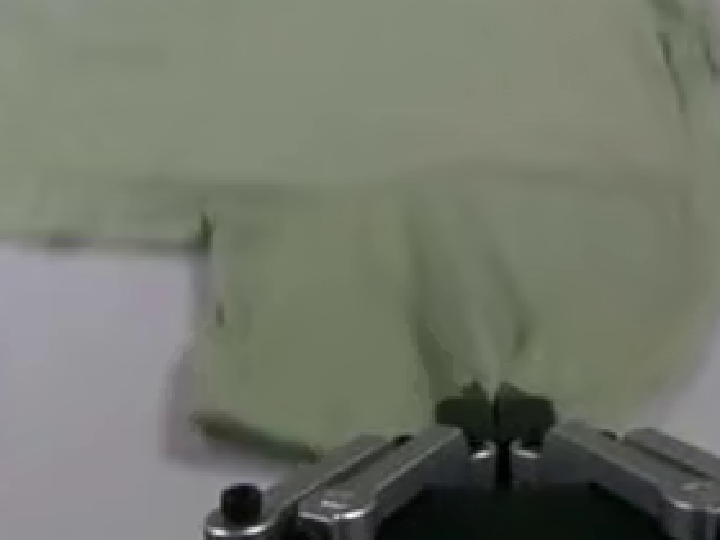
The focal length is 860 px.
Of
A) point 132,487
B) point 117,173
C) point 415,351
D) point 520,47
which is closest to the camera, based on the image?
point 132,487

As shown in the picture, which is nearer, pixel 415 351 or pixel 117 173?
pixel 415 351

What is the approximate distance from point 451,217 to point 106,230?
127mm

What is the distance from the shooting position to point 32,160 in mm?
367

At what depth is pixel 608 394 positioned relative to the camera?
0.25m

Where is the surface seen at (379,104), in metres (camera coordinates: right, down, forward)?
(0.009, -0.074, 0.378)

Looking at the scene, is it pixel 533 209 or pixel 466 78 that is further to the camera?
pixel 466 78

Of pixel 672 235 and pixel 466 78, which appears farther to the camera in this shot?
pixel 466 78

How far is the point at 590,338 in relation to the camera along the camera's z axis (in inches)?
10.50

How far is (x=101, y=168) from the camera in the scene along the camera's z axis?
359 millimetres

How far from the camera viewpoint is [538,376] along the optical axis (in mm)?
262

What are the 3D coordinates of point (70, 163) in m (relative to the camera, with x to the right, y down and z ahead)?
(-0.116, -0.044, 0.363)

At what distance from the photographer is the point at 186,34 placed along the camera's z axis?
44.6cm

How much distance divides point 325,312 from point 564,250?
0.287ft

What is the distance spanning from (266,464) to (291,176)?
12.5 centimetres

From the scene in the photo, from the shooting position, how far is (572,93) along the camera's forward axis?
1.228 ft

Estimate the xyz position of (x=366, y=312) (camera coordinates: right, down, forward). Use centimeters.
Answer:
(0.3, 1.4, 28.1)

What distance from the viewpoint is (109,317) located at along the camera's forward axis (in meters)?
0.29

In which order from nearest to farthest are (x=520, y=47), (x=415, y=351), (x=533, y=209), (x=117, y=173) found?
(x=415, y=351), (x=533, y=209), (x=117, y=173), (x=520, y=47)

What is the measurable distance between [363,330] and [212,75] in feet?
0.62

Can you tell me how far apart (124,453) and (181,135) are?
163 millimetres

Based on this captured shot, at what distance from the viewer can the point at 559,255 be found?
0.972ft

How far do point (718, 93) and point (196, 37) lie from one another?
0.26 meters
